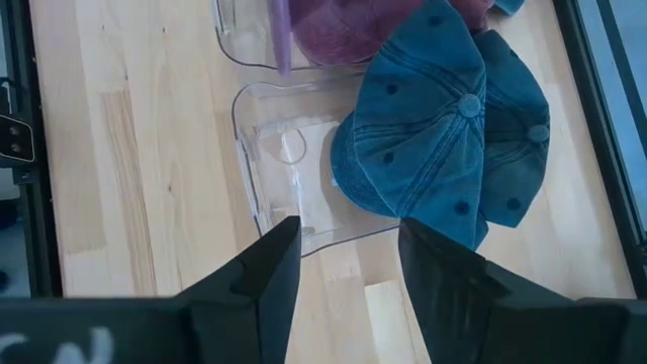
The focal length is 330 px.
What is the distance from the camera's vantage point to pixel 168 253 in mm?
384

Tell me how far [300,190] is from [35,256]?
30.2 centimetres

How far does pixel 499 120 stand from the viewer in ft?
0.97

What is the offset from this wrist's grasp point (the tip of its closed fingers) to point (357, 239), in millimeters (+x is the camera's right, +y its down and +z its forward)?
(34, 53, 311)

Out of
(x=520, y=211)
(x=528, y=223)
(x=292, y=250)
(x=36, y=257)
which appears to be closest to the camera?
(x=292, y=250)

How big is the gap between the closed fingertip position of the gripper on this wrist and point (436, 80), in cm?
19.8

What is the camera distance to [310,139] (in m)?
0.42

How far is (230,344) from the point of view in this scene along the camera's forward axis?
48 millimetres

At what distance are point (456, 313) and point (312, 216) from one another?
1.130 feet

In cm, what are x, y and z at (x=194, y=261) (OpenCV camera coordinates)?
(-15.0, 9.3, 38.7)

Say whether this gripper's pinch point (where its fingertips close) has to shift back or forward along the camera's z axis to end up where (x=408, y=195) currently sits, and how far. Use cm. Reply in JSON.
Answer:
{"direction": "forward", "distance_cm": 14.9}

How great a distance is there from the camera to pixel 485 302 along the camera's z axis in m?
0.06

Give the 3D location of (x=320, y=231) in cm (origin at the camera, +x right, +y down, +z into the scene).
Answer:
(-0.2, 6.1, 41.4)

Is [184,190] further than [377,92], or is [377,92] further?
[184,190]

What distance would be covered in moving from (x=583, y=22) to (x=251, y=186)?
538 millimetres

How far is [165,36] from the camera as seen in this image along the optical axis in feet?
1.35

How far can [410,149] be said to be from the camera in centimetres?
25.4

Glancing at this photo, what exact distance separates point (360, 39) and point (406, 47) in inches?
2.85

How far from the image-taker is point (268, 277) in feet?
0.22

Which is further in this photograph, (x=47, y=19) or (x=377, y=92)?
(x=47, y=19)

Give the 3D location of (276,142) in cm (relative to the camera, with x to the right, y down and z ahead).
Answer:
(-5.8, -5.1, 41.8)

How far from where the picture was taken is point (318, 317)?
0.40 metres

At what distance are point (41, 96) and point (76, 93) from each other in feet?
0.12

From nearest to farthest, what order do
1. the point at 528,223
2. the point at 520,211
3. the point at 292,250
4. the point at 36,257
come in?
the point at 292,250
the point at 520,211
the point at 36,257
the point at 528,223

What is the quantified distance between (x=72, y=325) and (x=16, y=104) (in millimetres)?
474

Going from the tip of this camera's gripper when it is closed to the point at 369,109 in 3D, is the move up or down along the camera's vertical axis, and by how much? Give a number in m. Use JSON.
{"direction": "up", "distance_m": 0.083}

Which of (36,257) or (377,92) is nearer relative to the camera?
(377,92)
